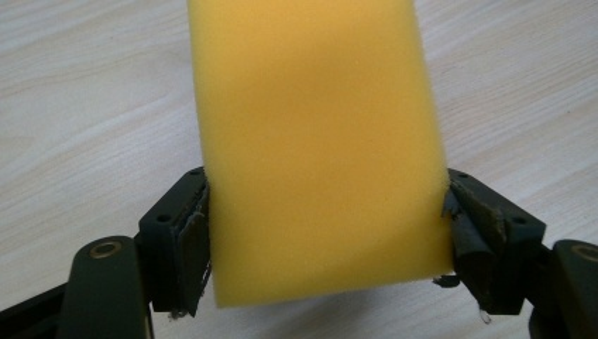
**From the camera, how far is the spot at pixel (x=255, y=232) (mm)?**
85 mm

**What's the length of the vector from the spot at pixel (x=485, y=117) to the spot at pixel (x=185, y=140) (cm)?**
15.3 cm

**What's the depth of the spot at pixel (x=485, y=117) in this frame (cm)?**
15.4 cm

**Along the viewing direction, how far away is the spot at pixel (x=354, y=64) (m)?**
0.088 m

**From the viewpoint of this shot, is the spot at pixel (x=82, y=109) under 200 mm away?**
Yes

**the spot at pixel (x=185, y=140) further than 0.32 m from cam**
No

